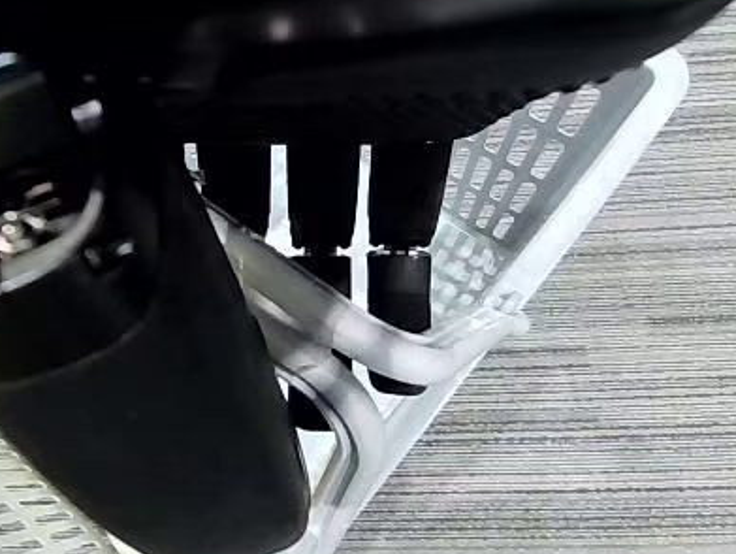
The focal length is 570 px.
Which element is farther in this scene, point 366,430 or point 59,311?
point 366,430

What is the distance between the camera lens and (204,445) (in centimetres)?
6.0

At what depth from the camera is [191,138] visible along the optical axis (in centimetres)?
6.5

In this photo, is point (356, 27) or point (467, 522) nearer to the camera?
point (356, 27)

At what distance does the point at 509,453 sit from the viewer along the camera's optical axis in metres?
0.569

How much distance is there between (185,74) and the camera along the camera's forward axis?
0.170ft

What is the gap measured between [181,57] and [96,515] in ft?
0.170

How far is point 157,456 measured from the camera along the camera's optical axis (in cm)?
5.7

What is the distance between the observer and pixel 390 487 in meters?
0.548

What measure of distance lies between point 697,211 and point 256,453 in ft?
2.309

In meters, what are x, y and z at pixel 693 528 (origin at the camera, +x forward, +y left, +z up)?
(0.559, -0.297, -0.233)

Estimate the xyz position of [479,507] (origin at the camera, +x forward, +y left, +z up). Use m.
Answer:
(0.550, -0.104, -0.220)

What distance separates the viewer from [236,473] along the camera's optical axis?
0.065 metres

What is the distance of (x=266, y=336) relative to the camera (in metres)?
0.103

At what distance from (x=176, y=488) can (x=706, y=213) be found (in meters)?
0.717

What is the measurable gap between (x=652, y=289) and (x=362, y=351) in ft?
1.966

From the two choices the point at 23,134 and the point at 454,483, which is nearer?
the point at 23,134

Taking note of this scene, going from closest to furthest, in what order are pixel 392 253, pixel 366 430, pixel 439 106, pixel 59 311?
pixel 59 311 → pixel 439 106 → pixel 366 430 → pixel 392 253

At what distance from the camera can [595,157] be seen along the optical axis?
27.7 cm

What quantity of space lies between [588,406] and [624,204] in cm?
22.3

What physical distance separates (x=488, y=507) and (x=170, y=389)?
55.5 cm

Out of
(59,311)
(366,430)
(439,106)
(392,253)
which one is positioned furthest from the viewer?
(392,253)

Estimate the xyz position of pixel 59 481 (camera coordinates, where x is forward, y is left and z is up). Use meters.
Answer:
(0.056, 0.033, -0.022)
